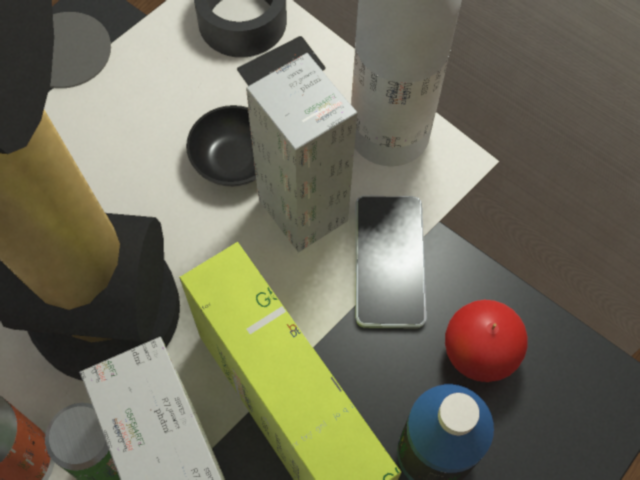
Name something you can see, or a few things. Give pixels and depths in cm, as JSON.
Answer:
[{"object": "coaster", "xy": [78, 49], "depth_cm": 101.8}, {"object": "box", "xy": [302, 150], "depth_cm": 74.3}]

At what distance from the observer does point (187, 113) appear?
3.246 feet

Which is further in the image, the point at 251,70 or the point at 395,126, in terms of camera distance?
the point at 251,70

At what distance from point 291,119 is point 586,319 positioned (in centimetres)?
107.1

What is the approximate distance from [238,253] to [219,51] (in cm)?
35.1

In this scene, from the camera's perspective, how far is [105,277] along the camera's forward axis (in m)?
0.736

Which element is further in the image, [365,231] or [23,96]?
[365,231]

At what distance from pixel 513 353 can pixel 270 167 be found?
0.907ft

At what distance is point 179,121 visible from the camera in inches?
38.78

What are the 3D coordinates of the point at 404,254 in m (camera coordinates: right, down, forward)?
(0.085, 0.015, 0.913)

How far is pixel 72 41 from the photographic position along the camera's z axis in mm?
1022

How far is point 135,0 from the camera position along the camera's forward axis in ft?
7.007

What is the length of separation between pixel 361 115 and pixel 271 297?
25.3cm

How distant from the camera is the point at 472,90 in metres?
1.359

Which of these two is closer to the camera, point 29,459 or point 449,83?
point 29,459

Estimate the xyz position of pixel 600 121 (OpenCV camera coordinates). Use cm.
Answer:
(37.5, -15.8, 121.6)

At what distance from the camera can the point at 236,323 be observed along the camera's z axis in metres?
0.726

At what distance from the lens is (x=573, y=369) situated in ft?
2.870
